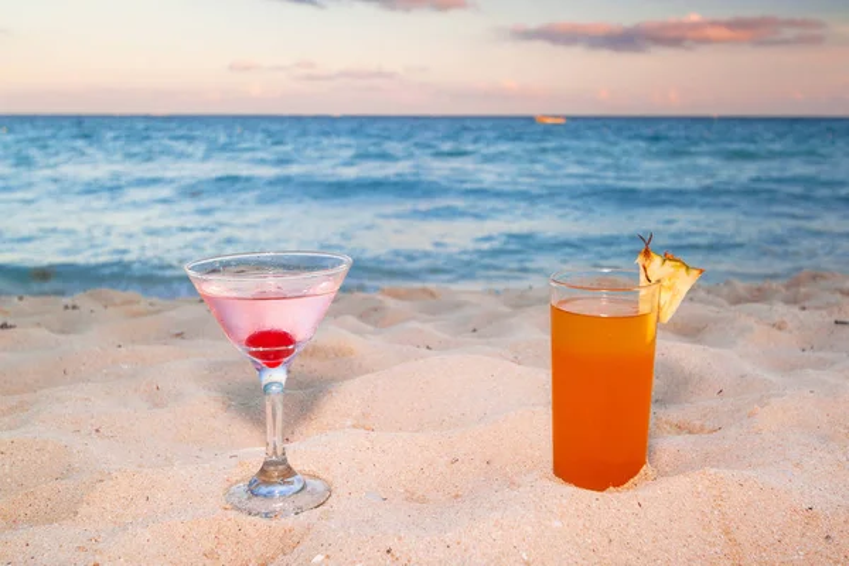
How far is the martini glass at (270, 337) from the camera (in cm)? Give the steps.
Edge pixels: (267, 253), (267, 517)
Real size ≈ 17.1 cm
Size in the image = 517 - 253 = 264 px
Focal length ≈ 920 px
Distance from the camera = focal length × real size / size in the image = 920 × 17.1 / 264 = 59.6 cm
